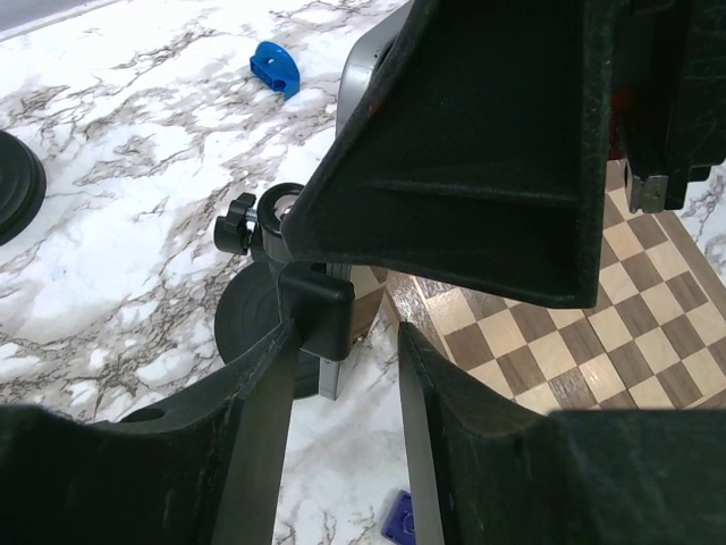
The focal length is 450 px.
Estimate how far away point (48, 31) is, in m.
0.404
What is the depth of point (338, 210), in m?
0.111
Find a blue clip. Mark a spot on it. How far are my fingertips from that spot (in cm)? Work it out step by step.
Where the fingertips would meet: pixel (346, 334), depth ≈ 14.9 cm
Blue clip: pixel (277, 66), depth ≈ 40.4 cm
Forward = object depth − fingertip depth = 40.4 − 14.9 = 25.5 cm
Right of the fingertips ≈ -7.5 cm
Down from the fingertips ≈ -21.2 cm
Distance = √(forward² + right² + down²) = √(25.5² + (-7.5)² + (-21.2)²) = 34.0 cm
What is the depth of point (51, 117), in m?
0.375
